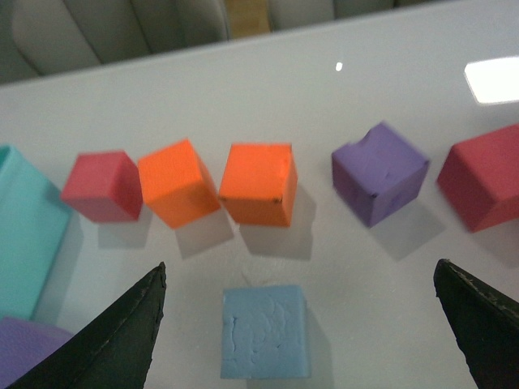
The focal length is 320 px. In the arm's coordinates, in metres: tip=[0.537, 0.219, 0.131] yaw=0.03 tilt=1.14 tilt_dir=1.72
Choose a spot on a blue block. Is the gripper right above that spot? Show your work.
Blue block: pixel (263, 335)
Going straight down, the gripper lands at: (329, 362)
Offset right in the image ≈ -0.040 m
Offset up in the image ≈ 0.009 m
Image right, in the arm's axes = (cos(yaw), sin(yaw)) = (cos(0.03), sin(0.03)) = (1.000, 0.030)
Image up, in the arm's axes = (-sin(yaw), cos(yaw)) = (-0.030, 1.000)
Move = offset right * image right + offset up * image up = -0.040 * (1.000, 0.030) + 0.009 * (-0.030, 1.000) = (-0.040, 0.008) m
New position = tip + move = (0.537, 0.219) + (-0.040, 0.008) = (0.497, 0.227) m
Distance to move = sqrt((-0.040)^2 + 0.008^2) = 0.041 m
Lined up (within 0.02 m)? 0.041 >= 0.02, so no
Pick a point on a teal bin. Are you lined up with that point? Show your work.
Teal bin: pixel (35, 216)
Going straight down, the gripper lands at: (329, 362)
Offset right in the image ≈ -0.299 m
Offset up in the image ≈ 0.142 m
Image right, in the arm's axes = (cos(yaw), sin(yaw)) = (cos(0.03), sin(0.03)) = (1.000, 0.030)
Image up, in the arm's axes = (-sin(yaw), cos(yaw)) = (-0.030, 1.000)
Move = offset right * image right + offset up * image up = -0.299 * (1.000, 0.030) + 0.142 * (-0.030, 1.000) = (-0.303, 0.133) m
New position = tip + move = (0.537, 0.219) + (-0.303, 0.133) = (0.234, 0.352) m
Distance to move = sqrt((-0.303)^2 + 0.133^2) = 0.331 m
Lined up (within 0.02 m)? 0.331 >= 0.02, so no
